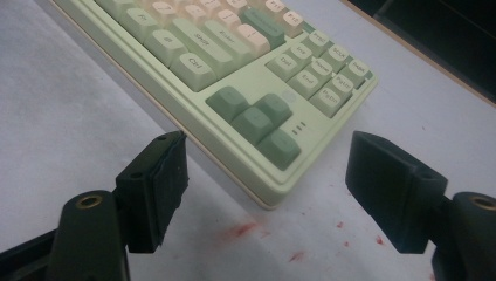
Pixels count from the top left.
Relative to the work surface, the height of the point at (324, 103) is three centimetres.
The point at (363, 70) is four centimetres above the work surface.
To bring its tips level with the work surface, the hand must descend four centimetres.
